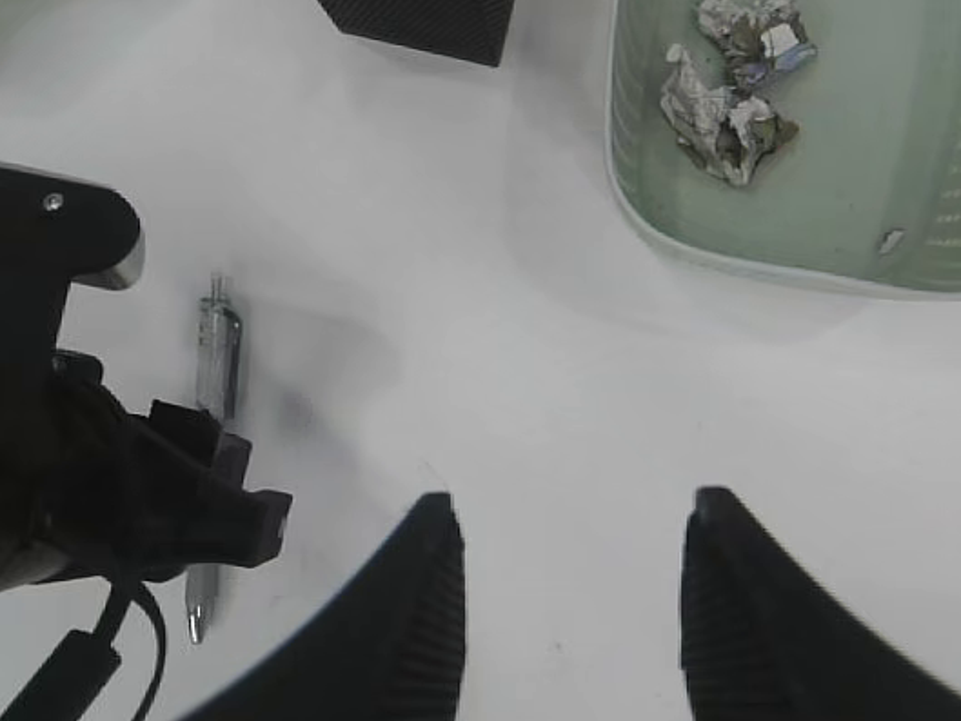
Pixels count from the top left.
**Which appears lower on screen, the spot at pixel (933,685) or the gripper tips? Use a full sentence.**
In the picture, the spot at pixel (933,685) appears lower than the gripper tips.

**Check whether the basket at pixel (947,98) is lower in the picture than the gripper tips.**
No.

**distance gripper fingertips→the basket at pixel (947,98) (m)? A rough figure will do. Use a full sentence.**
Measured at the fingertips, my distance to the basket at pixel (947,98) is 0.32 meters.

